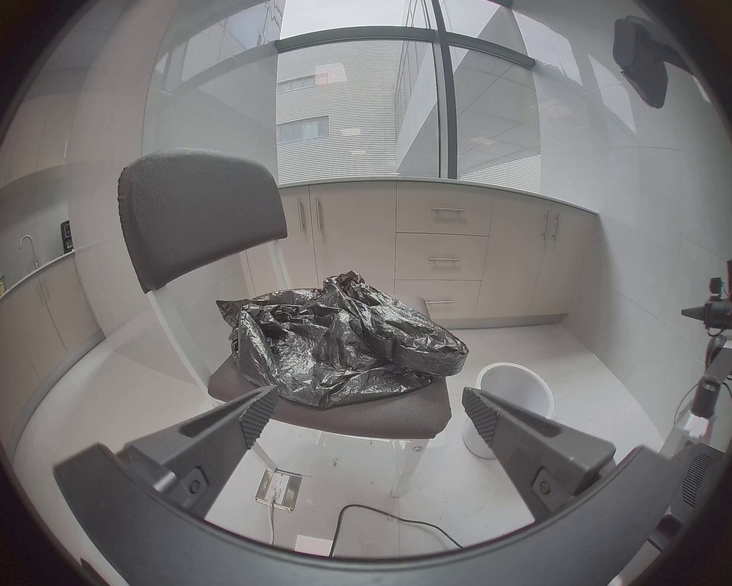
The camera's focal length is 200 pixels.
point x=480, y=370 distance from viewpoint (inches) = 31.8
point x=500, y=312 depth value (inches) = 38.7
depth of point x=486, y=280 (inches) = 35.8
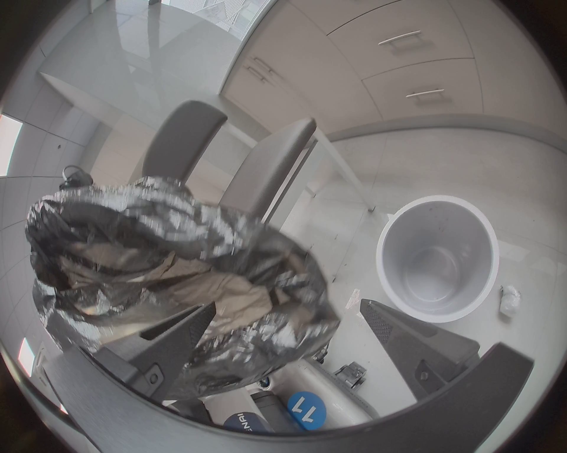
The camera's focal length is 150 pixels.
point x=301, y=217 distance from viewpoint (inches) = 34.8
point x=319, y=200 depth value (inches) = 32.6
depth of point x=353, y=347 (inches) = 15.7
